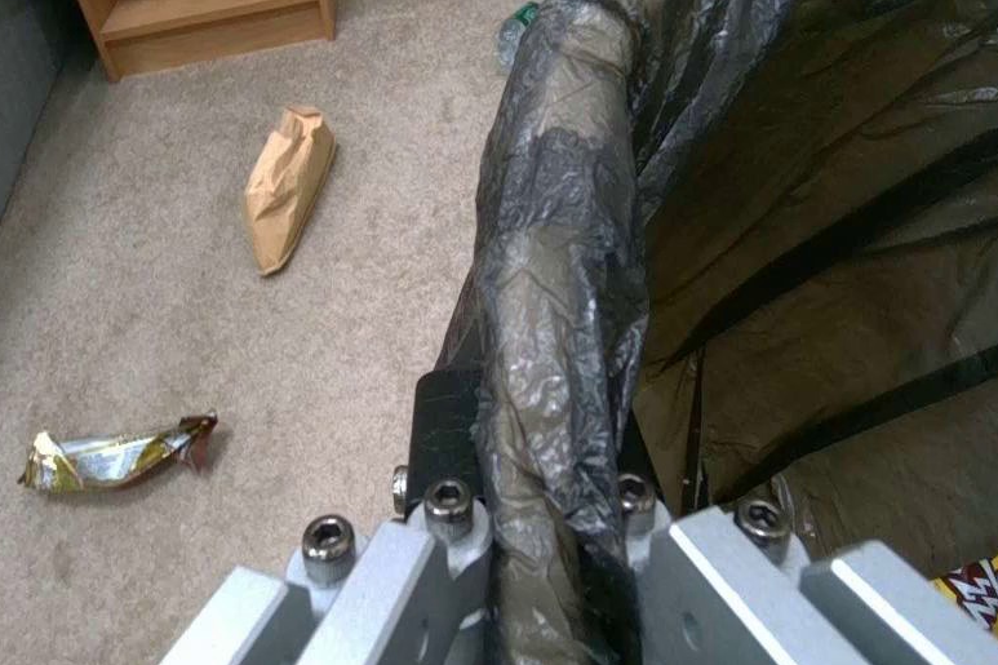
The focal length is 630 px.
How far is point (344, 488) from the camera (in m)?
0.58
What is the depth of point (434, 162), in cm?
83.5
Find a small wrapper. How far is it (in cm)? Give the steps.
Location: (87, 464)
Endpoints: (25, 466), (205, 445)
Apparent size = sqrt((205 - 25)**2 + (466 - 445)**2) = 181 px
Actual size ~ 16.3 cm
Distance from the camera = focal length * actual size / apparent size = 630 * 16.3 / 181 = 56.7 cm
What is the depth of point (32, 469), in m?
0.58
